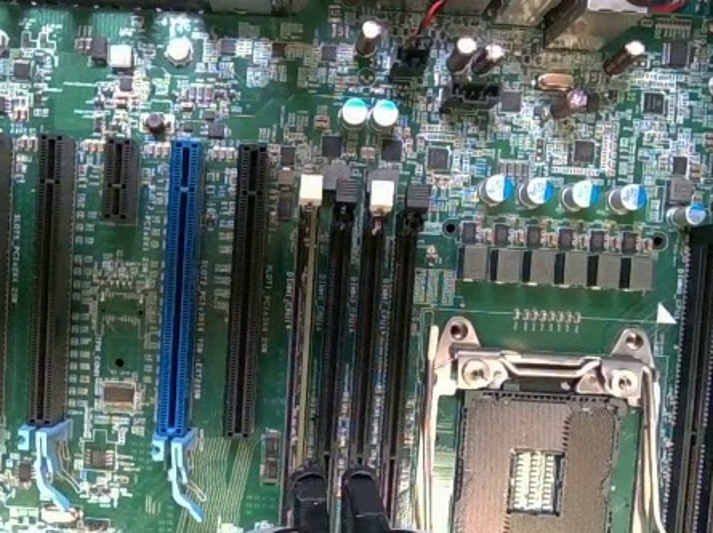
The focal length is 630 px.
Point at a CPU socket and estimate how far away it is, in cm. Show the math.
Location: (540, 458)
Opposite edges: (418, 441), (658, 459)
Size in the image = √((658 − 418)² + (459 − 441)²) = 241 px
Actual size ≈ 7.7 cm
Depth = focal length × actual size / size in the image = 630 × 7.7 / 241 = 20.1 cm
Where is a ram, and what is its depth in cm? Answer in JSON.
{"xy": [306, 306], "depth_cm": 19.9}
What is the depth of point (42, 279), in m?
0.194
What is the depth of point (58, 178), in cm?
19.2
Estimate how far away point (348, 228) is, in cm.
19.4
